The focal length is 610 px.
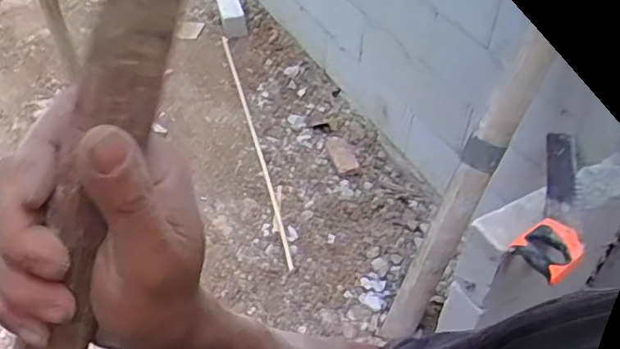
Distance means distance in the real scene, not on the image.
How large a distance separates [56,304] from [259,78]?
2205 millimetres

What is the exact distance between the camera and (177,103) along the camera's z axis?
2.253m

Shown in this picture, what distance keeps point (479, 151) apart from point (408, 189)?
684 mm

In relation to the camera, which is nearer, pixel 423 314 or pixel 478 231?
pixel 478 231

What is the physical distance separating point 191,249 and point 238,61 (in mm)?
2324

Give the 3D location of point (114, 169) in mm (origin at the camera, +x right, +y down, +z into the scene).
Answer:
(-70, -2, 218)

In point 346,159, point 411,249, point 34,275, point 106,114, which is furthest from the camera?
point 346,159

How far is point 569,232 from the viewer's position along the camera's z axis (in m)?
1.112

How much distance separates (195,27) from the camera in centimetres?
262.9

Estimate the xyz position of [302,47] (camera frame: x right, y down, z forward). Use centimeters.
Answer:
(-3.2, -52.6, 250.0)

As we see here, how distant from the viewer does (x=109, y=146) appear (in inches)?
8.46

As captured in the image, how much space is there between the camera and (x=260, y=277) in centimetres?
175.4

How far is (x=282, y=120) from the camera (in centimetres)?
224.9

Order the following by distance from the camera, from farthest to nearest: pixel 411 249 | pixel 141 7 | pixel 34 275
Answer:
pixel 411 249 > pixel 34 275 > pixel 141 7

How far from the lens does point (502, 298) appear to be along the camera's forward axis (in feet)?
4.137

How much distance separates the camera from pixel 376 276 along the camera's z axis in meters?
1.775

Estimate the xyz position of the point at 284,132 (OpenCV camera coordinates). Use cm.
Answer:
(-9.4, -15.4, 221.2)

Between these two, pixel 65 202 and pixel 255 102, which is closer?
pixel 65 202

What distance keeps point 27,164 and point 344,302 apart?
1.538 metres

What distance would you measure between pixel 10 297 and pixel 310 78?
223.5 centimetres

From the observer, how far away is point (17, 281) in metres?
0.244

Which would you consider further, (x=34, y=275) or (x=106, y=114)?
(x=34, y=275)

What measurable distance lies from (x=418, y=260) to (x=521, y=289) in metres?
0.360
